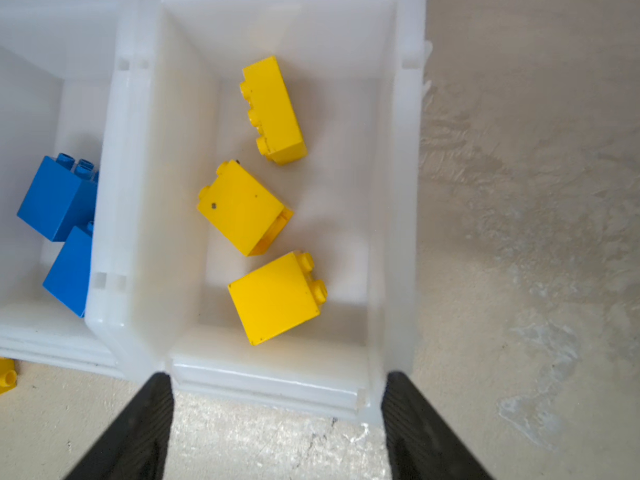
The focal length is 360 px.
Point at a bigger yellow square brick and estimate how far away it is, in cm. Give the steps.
Position in the image: (278, 297)
Opposite edges: (239, 315), (314, 279)
Span in pixels = sqrt((314 - 239)**2 + (315 - 279)**2) = 83 px
Real span ~ 4.2 cm
Distance from the camera = focal length * real span / span in pixels = 360 * 4.2 / 83 = 18.2 cm
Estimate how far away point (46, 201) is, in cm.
20.8
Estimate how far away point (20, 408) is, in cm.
23.9
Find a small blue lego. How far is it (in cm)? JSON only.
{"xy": [58, 205], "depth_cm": 20.6}
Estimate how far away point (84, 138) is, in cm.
24.5
